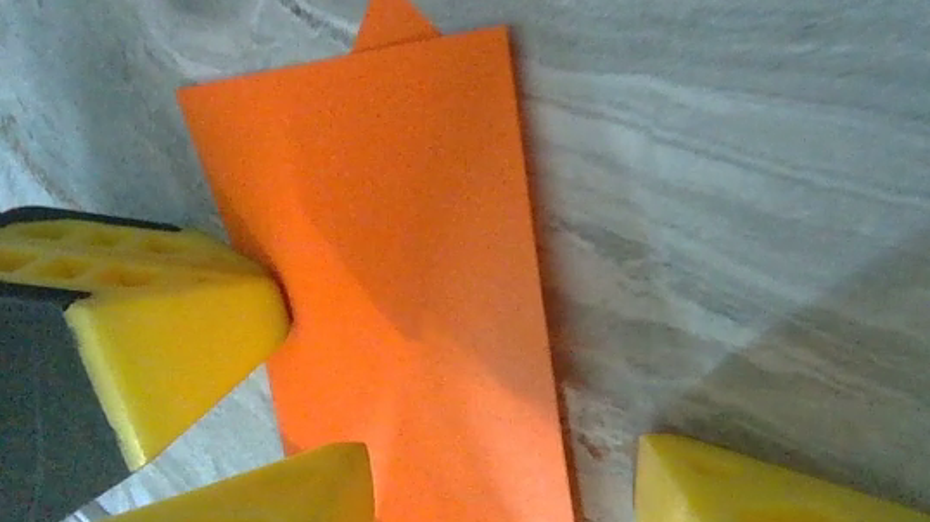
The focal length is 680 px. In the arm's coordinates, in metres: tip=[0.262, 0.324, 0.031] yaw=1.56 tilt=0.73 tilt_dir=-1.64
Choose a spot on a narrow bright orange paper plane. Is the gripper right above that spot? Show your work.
Narrow bright orange paper plane: at (365, 171)
Going straight down, the gripper lands at: (562, 420)
Offset right in the picture: about -0.039 m
Offset up in the picture: about 0.033 m
Picture right, in the arm's axes = (cos(yaw), sin(yaw)) = (cos(1.56), sin(1.56)) = (0.011, 1.000)
Picture up, in the arm's axes = (-sin(yaw), cos(yaw)) = (-1.000, 0.011)
Move = offset right * picture right + offset up * picture up = -0.039 * (0.011, 1.000) + 0.033 * (-1.000, 0.011) = (-0.033, -0.039) m
Goal = tip + move = (0.262, 0.324) + (-0.033, -0.039) = (0.229, 0.285) m
Distance to move = sqrt((-0.033)^2 + (-0.039)^2) = 0.051 m
Lined up (within 0.02 m)? 0.051 >= 0.02, so no
